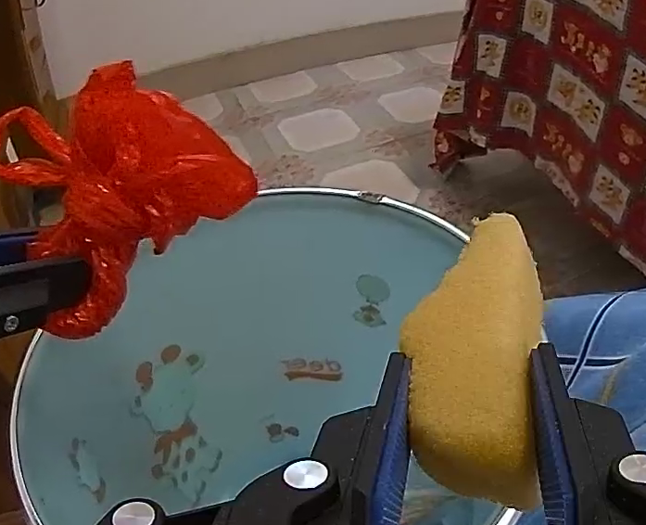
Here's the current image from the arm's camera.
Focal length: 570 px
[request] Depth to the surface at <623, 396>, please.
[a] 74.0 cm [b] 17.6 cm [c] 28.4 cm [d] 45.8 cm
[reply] c
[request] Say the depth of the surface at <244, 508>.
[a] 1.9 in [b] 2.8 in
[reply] b
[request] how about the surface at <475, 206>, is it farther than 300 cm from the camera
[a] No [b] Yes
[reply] a
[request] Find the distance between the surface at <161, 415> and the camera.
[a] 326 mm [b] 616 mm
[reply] a
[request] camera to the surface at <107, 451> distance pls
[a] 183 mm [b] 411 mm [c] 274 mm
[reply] c
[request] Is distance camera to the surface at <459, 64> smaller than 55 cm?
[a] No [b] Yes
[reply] a
